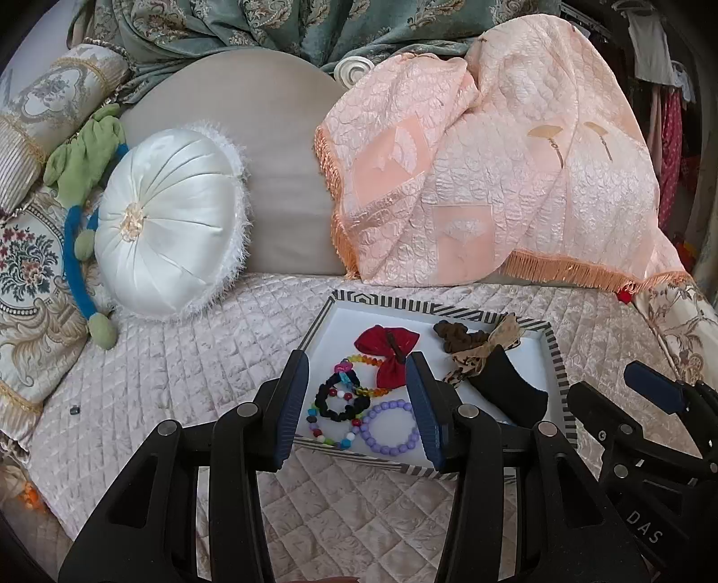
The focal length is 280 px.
**Question:** How far away from the viewer does the spot at pixel (x=122, y=328) sit?
**Answer:** Somewhere near 41.1 centimeters.

**Question:** For this image, determine the depth of the spot at pixel (x=145, y=258).
**Answer:** Somewhere near 37.1 centimeters.

**Question:** i need the depth for the spot at pixel (x=312, y=100)
**Answer:** It's roughly 42.4 centimeters from the lens.

